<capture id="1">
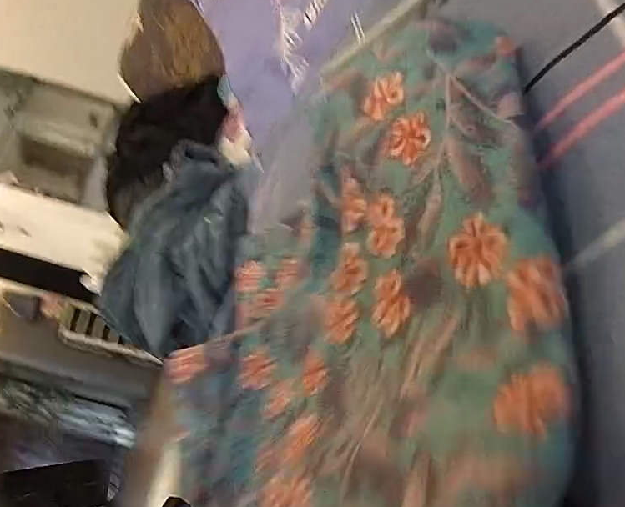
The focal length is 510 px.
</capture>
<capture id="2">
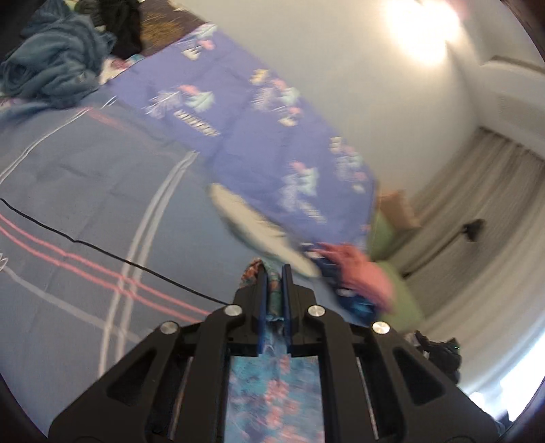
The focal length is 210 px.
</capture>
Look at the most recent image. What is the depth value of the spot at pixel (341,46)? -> Approximately 94.8 cm.
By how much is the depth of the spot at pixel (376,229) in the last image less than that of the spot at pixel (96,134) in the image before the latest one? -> 255.6 cm.
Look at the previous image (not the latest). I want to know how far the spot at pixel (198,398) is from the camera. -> Approximately 24.6 cm.
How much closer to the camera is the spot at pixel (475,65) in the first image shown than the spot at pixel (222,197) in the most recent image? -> 39.6 cm.
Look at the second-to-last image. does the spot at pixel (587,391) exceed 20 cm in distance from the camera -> Nope.
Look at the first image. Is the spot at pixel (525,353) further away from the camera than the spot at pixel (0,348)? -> Nope.
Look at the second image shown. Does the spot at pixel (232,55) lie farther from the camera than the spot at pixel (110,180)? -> Yep.
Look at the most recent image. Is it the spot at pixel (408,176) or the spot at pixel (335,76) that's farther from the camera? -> The spot at pixel (408,176).
